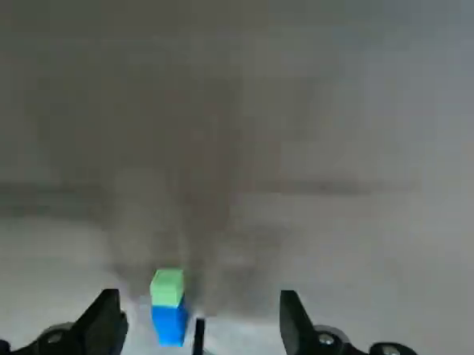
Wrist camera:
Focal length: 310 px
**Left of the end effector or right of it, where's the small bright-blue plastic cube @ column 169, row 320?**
left

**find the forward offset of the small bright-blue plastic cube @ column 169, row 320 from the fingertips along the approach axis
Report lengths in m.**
0.074

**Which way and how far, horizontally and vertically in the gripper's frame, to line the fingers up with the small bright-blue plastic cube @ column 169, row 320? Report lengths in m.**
0.030 left / 0.054 down

